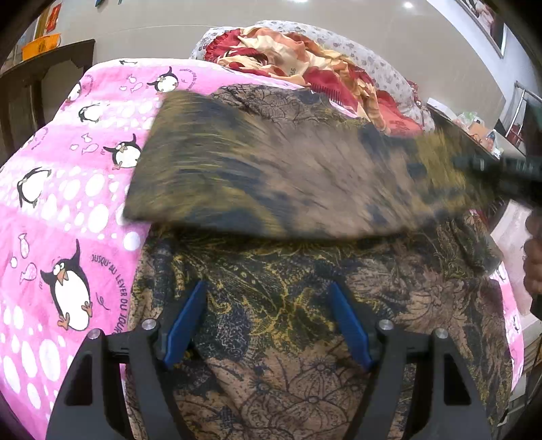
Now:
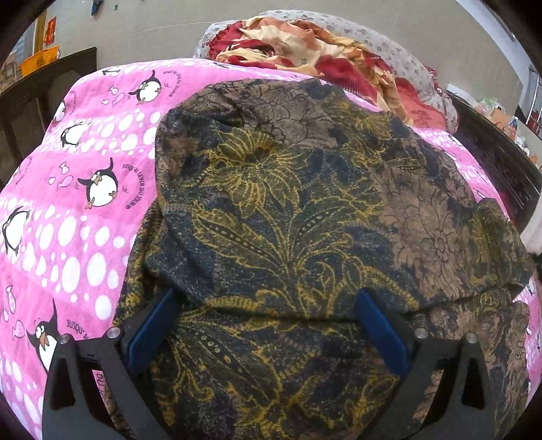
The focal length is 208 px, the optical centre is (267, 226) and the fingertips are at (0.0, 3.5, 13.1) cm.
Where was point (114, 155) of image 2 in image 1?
[136, 131]
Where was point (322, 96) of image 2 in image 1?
[312, 102]
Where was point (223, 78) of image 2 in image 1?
[232, 81]
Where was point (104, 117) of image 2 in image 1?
[122, 101]
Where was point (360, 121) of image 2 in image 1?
[340, 123]
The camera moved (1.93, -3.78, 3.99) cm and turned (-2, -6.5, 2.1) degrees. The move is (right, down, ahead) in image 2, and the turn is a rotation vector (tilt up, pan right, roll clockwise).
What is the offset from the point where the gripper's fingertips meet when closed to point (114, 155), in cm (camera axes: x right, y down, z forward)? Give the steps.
Same point in image 1: (136, 131)
Lens distortion: too large to triangulate
Depth by eye ≈ 15.3 cm
Right of the camera ≈ -14.9 cm
Down from the camera ≈ -7.0 cm
From the fingertips = (right, down, depth) - fingertips = (-14.9, -7.0, 15.3) - (0.0, 3.5, 13.1) = (-14.9, -10.5, 2.2) cm
Between the fingers? no
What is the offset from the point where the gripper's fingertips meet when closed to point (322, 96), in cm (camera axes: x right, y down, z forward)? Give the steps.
Same point in image 1: (312, 102)
Lens distortion: too large to triangulate
Depth by eye ≈ 19.1 cm
Right of the camera ≈ 6.1 cm
Down from the camera ≈ -14.3 cm
From the fingertips = (right, down, depth) - fingertips = (6.1, -14.3, 19.1) - (0.0, 3.5, 13.1) = (6.1, -17.8, 6.0) cm
Between the fingers? no
